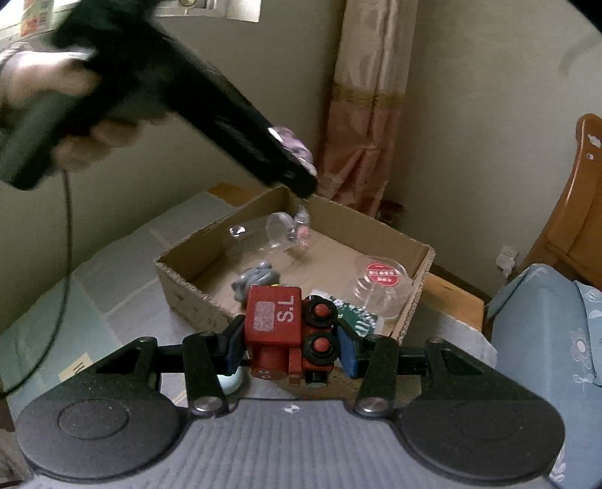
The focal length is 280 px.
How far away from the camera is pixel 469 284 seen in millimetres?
1138

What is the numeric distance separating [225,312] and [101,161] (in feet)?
1.142

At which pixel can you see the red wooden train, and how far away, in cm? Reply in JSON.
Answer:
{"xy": [290, 331], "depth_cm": 12.3}

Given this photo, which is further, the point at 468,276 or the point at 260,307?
the point at 468,276

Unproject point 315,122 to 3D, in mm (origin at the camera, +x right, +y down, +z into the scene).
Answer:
(71, -450, 843)

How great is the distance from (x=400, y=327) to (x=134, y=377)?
24.1 cm

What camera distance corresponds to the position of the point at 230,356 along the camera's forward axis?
99 mm

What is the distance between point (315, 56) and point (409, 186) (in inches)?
26.72

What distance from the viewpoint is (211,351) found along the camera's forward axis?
0.319 feet

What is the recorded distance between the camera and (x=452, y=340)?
32.5 cm

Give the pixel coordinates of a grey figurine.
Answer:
(256, 280)

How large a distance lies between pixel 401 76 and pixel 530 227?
2.564ft

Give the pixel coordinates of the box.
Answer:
[418,263]

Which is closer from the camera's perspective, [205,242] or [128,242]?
[205,242]

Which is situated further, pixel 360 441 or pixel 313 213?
pixel 313 213

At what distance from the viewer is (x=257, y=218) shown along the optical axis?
36.4cm

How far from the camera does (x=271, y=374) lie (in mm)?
122

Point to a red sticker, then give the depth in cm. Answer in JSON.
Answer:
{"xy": [382, 273], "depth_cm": 32.4}

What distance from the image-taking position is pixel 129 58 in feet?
0.235

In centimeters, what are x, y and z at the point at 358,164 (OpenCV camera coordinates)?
(21.1, -30.8, 86.0)

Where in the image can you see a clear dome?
(275, 235)

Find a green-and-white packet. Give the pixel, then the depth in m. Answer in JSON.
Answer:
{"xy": [358, 318], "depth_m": 0.268}

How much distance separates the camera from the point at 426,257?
0.352 meters
